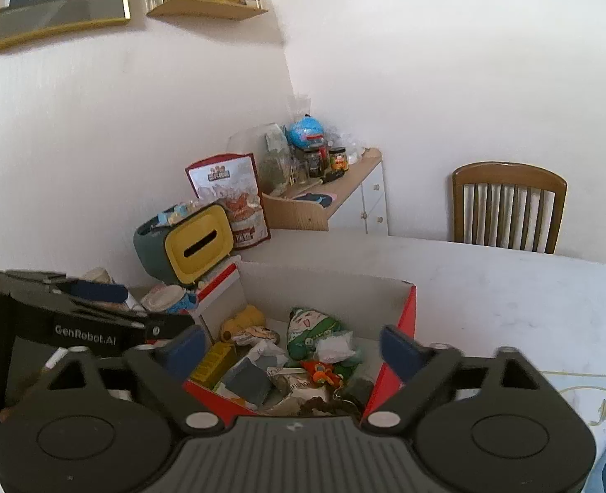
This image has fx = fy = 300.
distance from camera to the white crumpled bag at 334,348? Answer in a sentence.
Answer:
The distance from the camera to the white crumpled bag at 334,348 is 380 mm.
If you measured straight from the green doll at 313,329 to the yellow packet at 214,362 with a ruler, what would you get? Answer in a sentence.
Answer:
A straight line from the green doll at 313,329 to the yellow packet at 214,362 would be 149 mm long.
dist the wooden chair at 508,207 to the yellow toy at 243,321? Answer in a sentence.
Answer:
The 3D distance between the wooden chair at 508,207 and the yellow toy at 243,321 comes to 1062 mm.
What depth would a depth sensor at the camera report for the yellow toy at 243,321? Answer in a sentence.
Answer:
The yellow toy at 243,321 appears at a camera distance of 465 mm.
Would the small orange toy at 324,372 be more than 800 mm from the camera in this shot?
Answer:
no
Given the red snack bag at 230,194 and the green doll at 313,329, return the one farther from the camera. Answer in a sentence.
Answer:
Seen from the camera, of the red snack bag at 230,194 and the green doll at 313,329 the further one is the red snack bag.
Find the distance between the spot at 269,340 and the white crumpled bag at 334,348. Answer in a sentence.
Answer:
The actual distance between the spot at 269,340 and the white crumpled bag at 334,348 is close to 92 mm.
